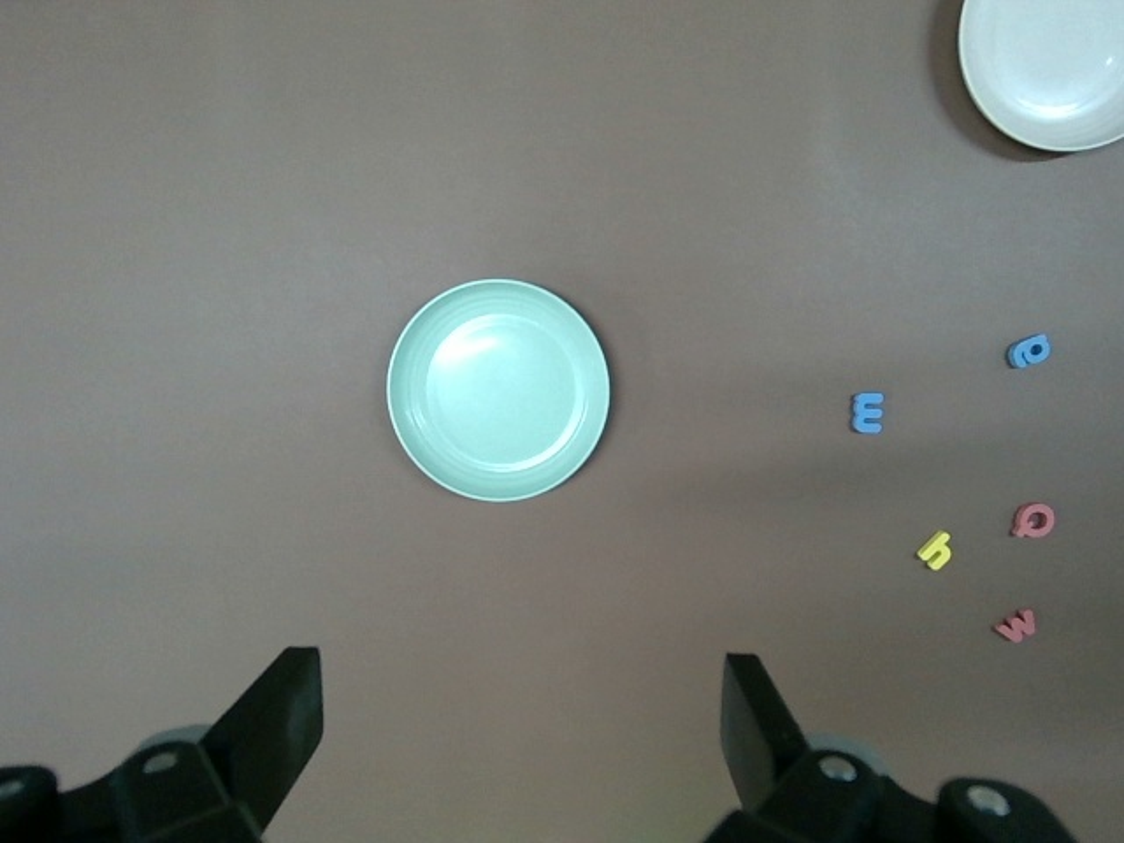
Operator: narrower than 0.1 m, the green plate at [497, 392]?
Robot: Nope.
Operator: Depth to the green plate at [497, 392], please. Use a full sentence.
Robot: The z-distance from the camera to the green plate at [497, 392] is 0.626 m.
